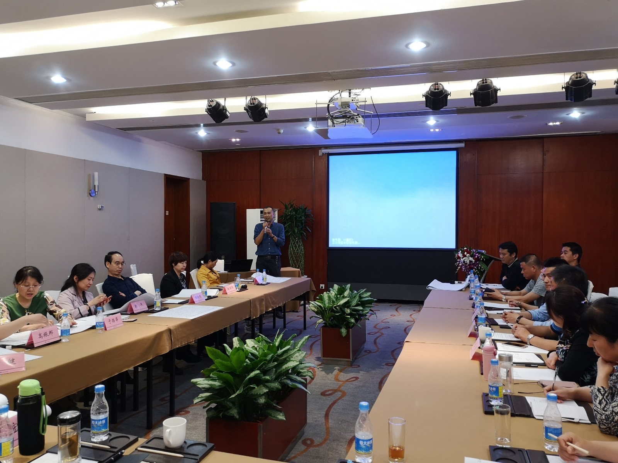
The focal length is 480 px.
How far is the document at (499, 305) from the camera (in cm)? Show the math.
Edges: (484, 305), (509, 305)
True span ~ 25.4 cm
Span in the image = 509 - 484 = 25 px
Distance = focal length * true span / span in the image = 480 * 25.4 / 25 = 487.7 cm
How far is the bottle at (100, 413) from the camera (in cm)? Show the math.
Edges: (98, 384), (100, 442)
True span ~ 20.5 cm
Span in the image = sqrt((100 - 98)**2 + (442 - 384)**2) = 58 px
Distance = focal length * true span / span in the image = 480 * 20.5 / 58 = 169.7 cm
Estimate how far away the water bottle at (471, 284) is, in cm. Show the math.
Edges: (471, 269), (471, 299)
True span ~ 33.2 cm
Span in the image = 299 - 269 = 30 px
Distance = focal length * true span / span in the image = 480 * 33.2 / 30 = 531.2 cm
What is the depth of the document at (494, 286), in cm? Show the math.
Edges: (481, 286), (503, 286)
True span ~ 28.6 cm
Span in the image = 503 - 481 = 22 px
Distance = focal length * true span / span in the image = 480 * 28.6 / 22 = 624.0 cm
